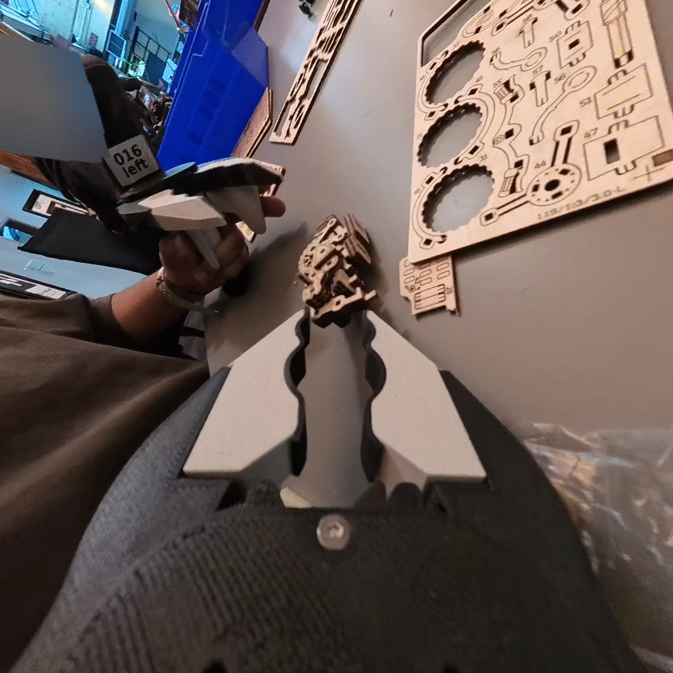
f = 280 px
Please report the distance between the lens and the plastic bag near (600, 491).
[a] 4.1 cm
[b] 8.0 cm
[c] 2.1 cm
b
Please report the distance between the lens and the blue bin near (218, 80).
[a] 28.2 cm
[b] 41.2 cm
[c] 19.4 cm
b
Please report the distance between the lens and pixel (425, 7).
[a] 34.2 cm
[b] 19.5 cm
b
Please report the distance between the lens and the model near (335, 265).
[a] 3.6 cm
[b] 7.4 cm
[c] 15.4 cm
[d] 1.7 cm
c
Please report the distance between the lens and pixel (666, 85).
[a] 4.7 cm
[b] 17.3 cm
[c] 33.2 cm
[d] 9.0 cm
d
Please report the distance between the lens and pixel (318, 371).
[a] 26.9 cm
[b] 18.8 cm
b
